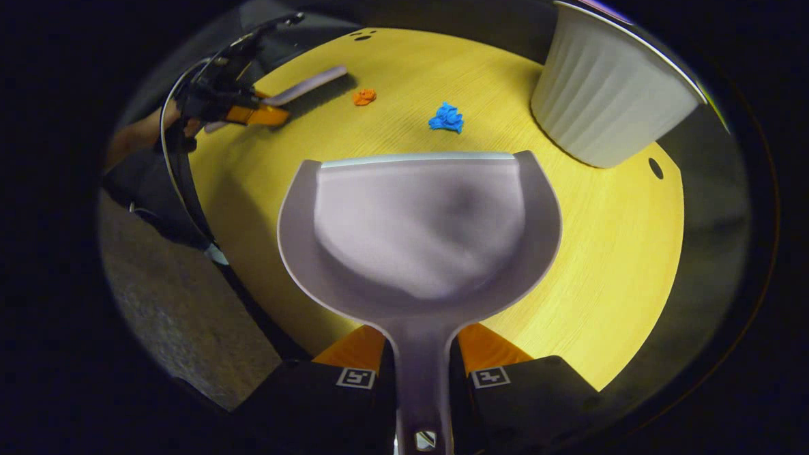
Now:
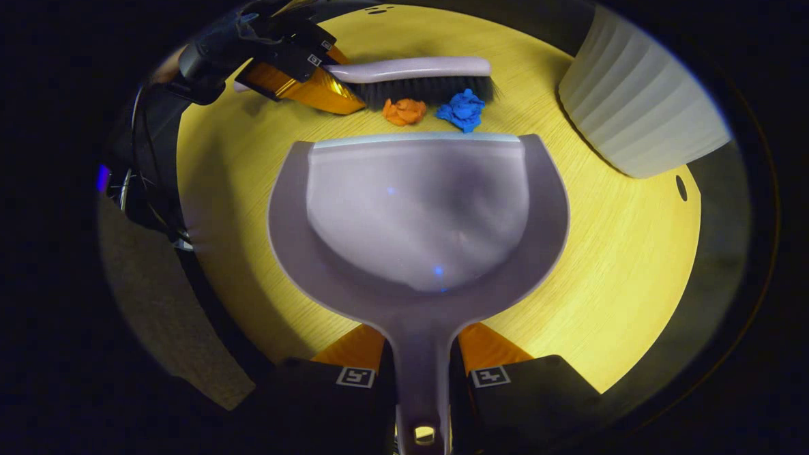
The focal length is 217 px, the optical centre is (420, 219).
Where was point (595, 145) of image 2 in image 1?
[565, 147]
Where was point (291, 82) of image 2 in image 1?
moved
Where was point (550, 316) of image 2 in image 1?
[544, 290]
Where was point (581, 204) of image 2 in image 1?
[556, 197]
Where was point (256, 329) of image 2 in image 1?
[286, 329]
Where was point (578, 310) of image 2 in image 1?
[568, 283]
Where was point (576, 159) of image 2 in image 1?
[550, 162]
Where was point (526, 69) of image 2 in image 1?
[503, 87]
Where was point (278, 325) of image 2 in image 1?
[309, 321]
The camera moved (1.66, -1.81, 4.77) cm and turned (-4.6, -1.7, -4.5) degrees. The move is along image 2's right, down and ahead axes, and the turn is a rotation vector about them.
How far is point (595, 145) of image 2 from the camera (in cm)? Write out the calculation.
In image 1: (565, 147)
Lens distortion: too large to triangulate
Estimated depth ≈ 17.2 cm
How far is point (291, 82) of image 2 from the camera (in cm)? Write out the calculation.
In image 1: it moved, so can't triangulate
Estimated depth ≈ 11.8 cm
